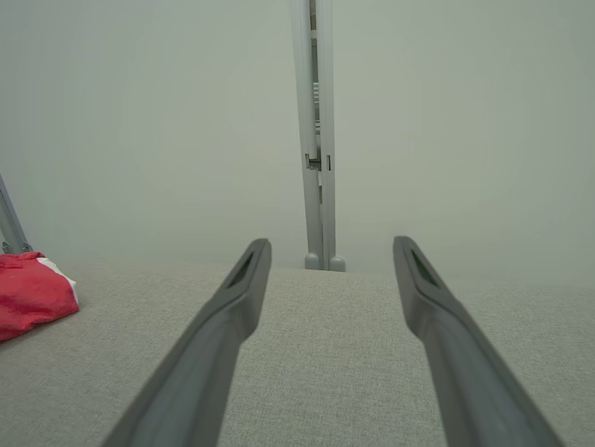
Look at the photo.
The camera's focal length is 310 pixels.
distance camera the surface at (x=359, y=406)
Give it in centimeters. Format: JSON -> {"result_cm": 25.6}
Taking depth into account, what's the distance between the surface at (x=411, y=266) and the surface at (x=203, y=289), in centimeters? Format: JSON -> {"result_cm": 40.3}
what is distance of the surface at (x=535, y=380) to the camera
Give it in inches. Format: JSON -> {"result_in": 10.4}
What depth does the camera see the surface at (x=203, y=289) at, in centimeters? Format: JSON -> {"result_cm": 44.8}
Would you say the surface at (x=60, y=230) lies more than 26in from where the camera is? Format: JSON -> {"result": true}
